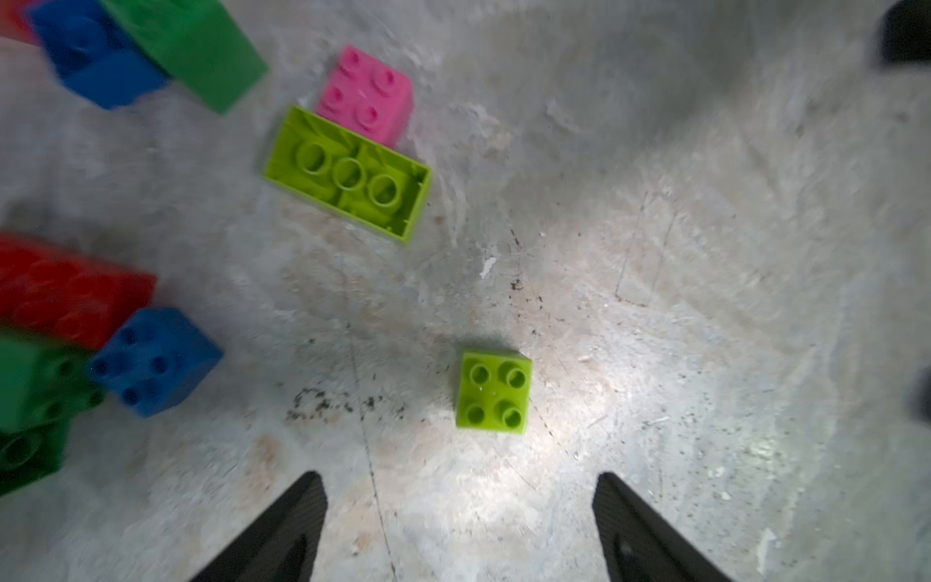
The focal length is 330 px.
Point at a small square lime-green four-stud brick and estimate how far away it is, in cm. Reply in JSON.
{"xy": [496, 374], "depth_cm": 14.5}
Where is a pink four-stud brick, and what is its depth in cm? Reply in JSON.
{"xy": [366, 102], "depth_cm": 14.6}
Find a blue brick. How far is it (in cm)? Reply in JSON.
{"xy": [153, 362], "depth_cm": 13.7}
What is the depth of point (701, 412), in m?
0.170
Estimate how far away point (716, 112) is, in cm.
17.0
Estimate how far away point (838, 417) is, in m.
0.174
